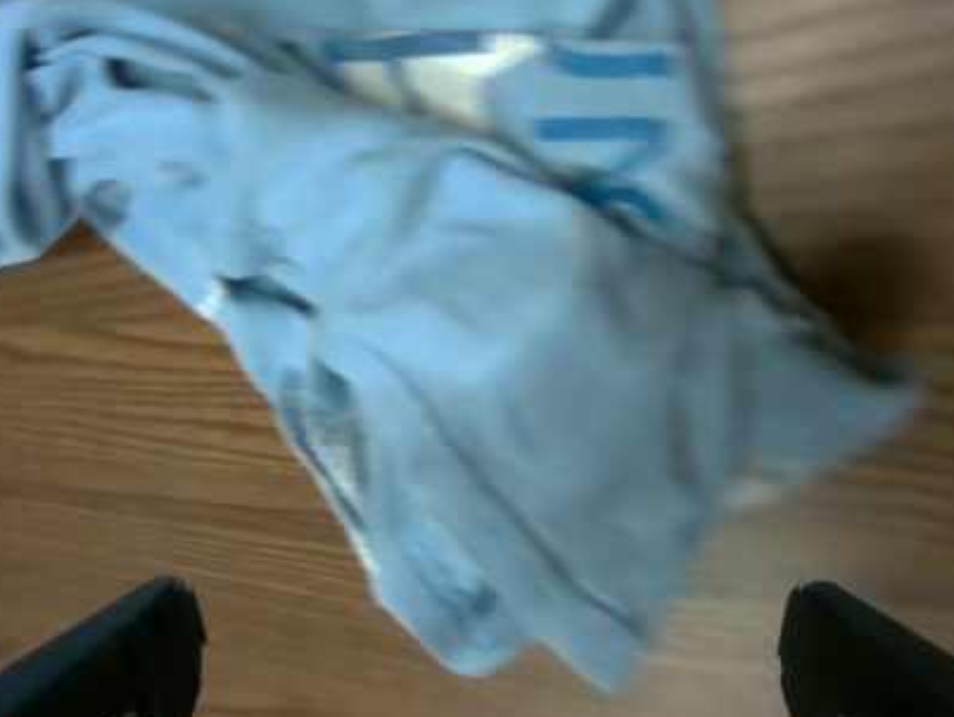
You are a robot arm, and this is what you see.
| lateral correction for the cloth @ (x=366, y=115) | left 3 cm |
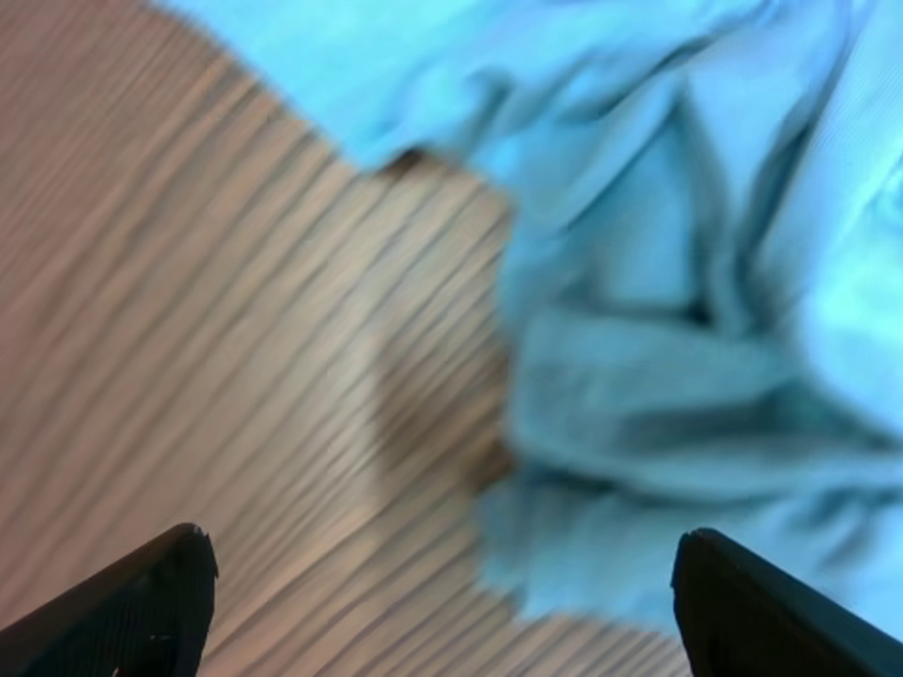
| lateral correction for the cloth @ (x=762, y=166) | right 8 cm |
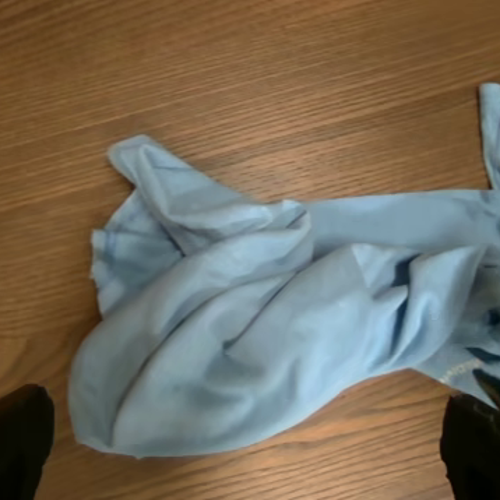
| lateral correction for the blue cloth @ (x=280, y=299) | right 2 cm |
